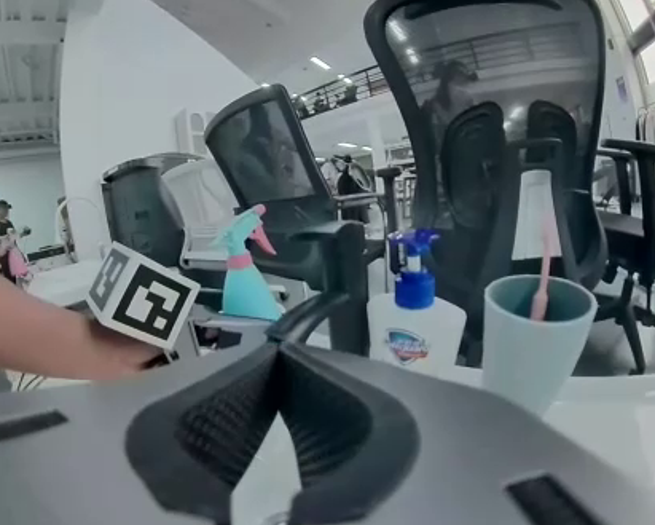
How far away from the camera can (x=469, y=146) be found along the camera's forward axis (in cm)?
43.2

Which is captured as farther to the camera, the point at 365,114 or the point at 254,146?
the point at 365,114

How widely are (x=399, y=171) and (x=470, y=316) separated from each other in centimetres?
42.1

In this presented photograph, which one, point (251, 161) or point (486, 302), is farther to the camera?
point (251, 161)

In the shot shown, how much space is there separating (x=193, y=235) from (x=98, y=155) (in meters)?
1.00

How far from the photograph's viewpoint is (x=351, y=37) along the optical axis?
419.2 cm

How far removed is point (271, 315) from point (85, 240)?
1717 millimetres

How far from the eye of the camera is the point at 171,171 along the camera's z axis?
0.95 metres

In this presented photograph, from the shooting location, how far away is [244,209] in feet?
3.09

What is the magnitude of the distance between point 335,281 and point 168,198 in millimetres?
1333

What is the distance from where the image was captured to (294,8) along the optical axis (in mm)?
3310

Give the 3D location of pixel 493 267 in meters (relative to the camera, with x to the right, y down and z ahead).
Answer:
(0.312, 0.017, 0.428)

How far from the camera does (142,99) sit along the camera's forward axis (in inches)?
64.58

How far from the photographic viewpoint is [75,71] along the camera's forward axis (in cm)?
76.3

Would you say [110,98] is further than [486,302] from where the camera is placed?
Yes

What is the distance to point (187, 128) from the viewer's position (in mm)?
2120

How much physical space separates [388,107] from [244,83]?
3.38 m

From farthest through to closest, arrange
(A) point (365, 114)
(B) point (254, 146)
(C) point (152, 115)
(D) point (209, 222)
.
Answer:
(A) point (365, 114) → (C) point (152, 115) → (D) point (209, 222) → (B) point (254, 146)

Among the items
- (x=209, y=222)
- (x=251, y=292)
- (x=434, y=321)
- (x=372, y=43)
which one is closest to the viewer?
(x=434, y=321)

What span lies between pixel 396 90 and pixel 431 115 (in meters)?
0.08

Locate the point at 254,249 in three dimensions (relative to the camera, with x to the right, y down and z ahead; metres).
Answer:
(-0.284, -0.046, 0.910)

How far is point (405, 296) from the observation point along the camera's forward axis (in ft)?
0.59

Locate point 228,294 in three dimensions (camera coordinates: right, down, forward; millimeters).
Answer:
(-121, 42, 285)
